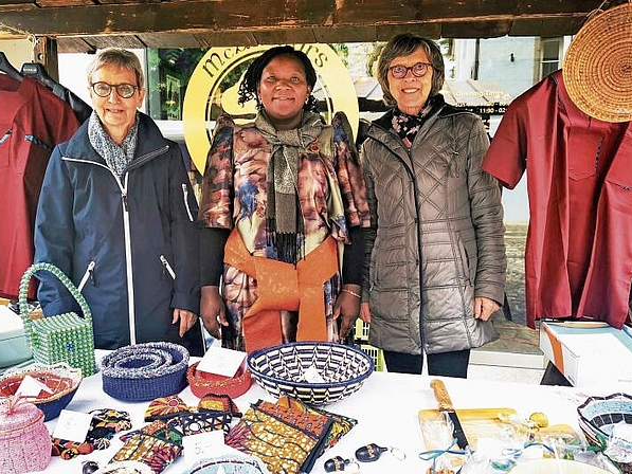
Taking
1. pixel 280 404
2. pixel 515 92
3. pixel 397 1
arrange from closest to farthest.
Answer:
pixel 280 404
pixel 397 1
pixel 515 92

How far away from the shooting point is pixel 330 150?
196cm

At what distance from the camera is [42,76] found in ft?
8.09

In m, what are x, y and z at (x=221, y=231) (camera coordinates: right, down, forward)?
(-0.33, -0.02, 1.97)

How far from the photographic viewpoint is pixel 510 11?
2.26m

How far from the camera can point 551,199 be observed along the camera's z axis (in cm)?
200

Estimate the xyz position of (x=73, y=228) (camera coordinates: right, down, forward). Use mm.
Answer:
(-835, -31, 1914)

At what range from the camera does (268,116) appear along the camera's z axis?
1.98 metres

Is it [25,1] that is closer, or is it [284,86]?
[284,86]

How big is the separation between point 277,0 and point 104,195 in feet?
3.70

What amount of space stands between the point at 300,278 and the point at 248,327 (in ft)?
0.80

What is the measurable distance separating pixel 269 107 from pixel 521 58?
201 cm

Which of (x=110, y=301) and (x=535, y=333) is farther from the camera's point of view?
(x=535, y=333)

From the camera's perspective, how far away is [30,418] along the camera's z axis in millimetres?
1090

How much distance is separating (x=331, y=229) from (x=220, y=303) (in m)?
0.47

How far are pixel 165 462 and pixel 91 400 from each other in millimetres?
416

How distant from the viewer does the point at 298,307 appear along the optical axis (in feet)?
6.18

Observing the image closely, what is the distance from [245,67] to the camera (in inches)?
123

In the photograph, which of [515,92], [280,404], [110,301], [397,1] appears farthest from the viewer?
[515,92]

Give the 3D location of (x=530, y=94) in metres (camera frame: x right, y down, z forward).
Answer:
(0.76, -0.50, 1.97)

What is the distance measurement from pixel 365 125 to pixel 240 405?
2044mm

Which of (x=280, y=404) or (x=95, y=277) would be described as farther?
(x=95, y=277)

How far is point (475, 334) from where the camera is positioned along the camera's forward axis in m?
1.99
